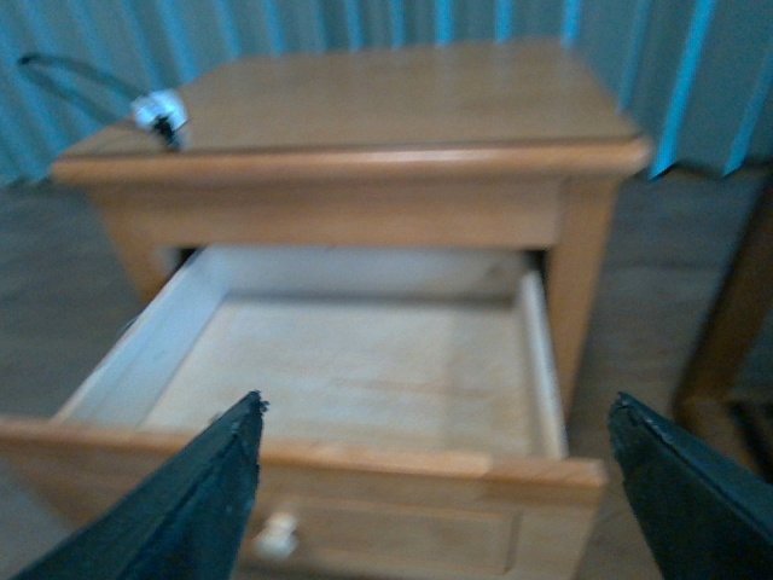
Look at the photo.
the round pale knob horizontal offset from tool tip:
Left: 3.0in
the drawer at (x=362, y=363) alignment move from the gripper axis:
Left: 1.3in, down: 8.5in
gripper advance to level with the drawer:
11.4in
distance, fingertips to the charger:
16.2in
